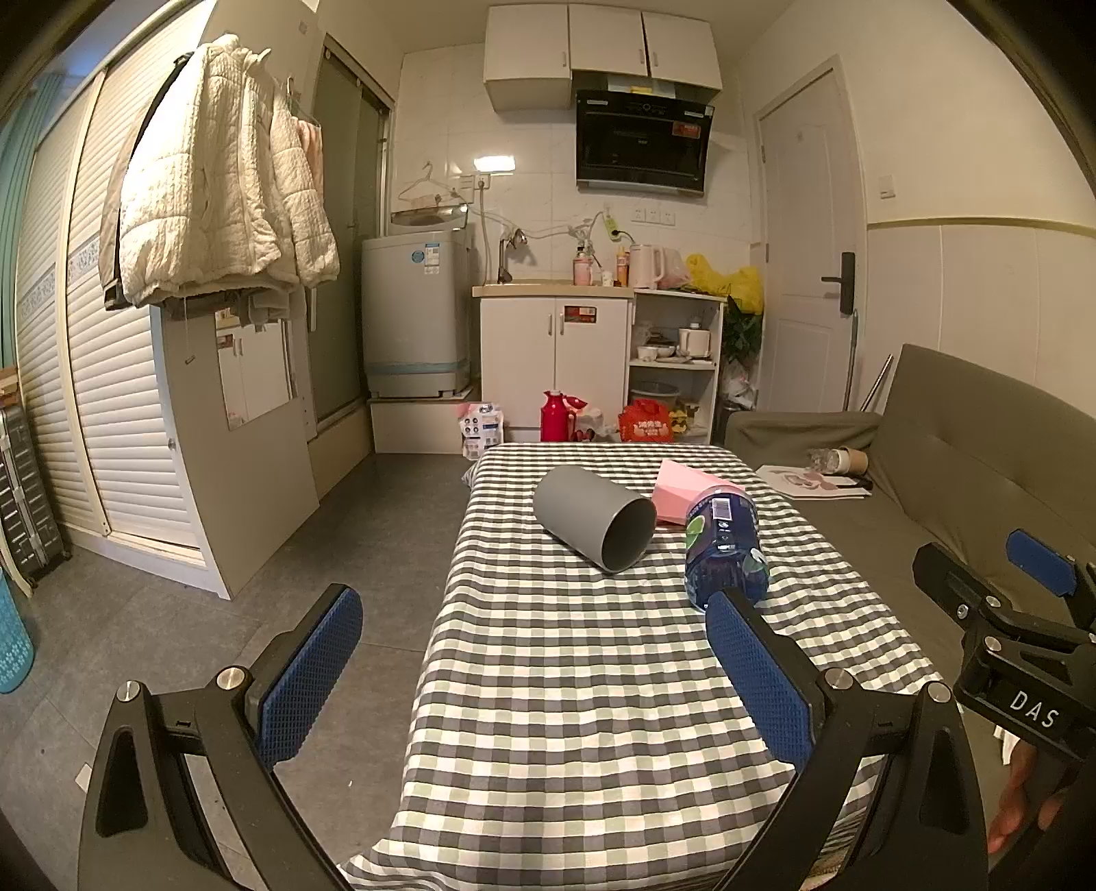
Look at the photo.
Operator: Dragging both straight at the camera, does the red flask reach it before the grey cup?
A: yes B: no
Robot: B: no
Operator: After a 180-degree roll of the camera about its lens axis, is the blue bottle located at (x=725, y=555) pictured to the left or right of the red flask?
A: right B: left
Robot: B: left
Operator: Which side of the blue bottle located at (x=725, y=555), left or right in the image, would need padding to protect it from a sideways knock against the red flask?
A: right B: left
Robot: B: left
